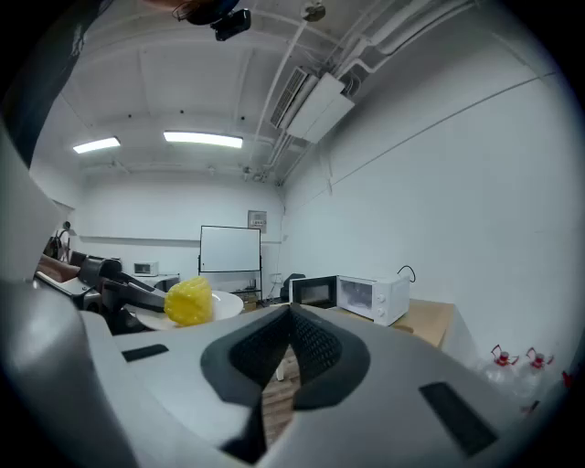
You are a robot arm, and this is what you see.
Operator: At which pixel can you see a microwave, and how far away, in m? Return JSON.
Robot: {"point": [368, 298], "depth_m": 0.70}
